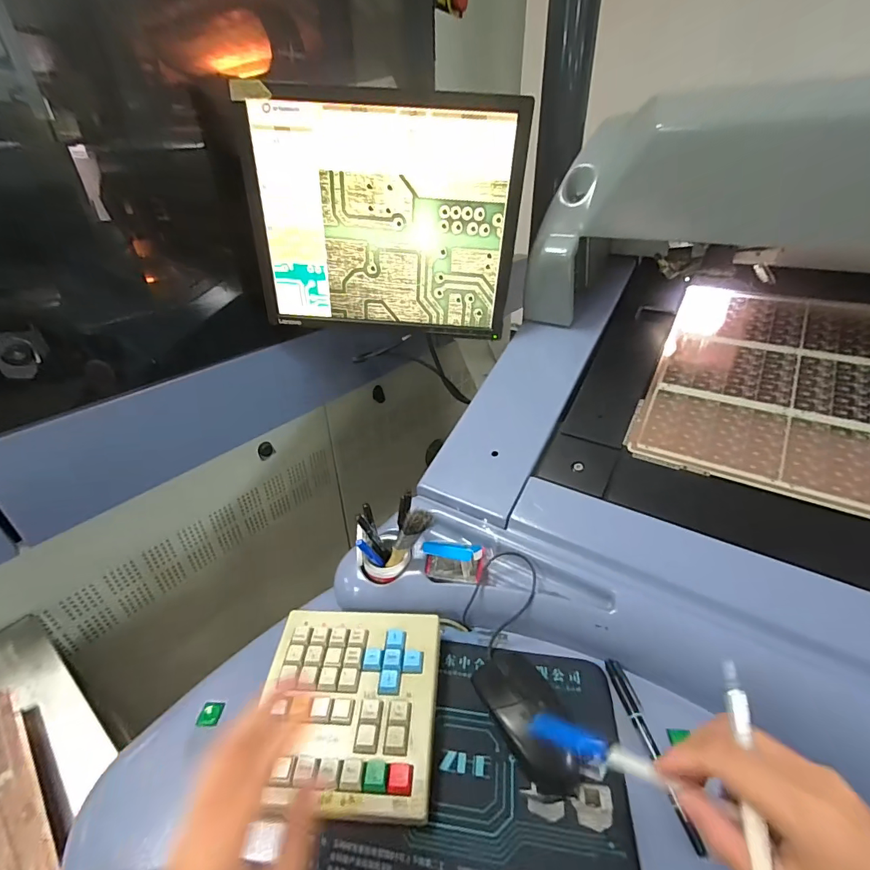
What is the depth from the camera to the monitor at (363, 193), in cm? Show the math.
Edge pixels: (246, 189), (522, 189)
Physical size parallel to the image plane ≈ 39.5 cm
Size in pixels = 522 − 246 = 276 px
Focal length ≈ 420 px
Distance = focal length × physical size / size in pixels = 420 × 39.5 / 276 = 60.1 cm
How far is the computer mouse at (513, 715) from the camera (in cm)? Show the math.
Edge pixels: (493, 654), (574, 790)
Physical size parallel to the image plane ≈ 14.0 cm
Size in pixels = √((574 − 493)² + (790 − 654)²) = 158 px
Distance = focal length × physical size / size in pixels = 420 × 14.0 / 158 = 37.2 cm
